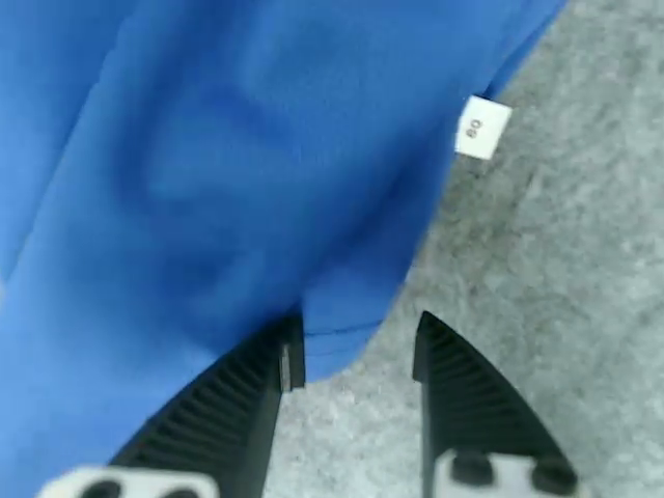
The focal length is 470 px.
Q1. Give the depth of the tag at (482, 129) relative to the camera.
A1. ~13.7 cm

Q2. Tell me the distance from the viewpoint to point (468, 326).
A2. ~16.1 cm

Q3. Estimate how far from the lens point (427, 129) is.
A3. ~12.3 cm

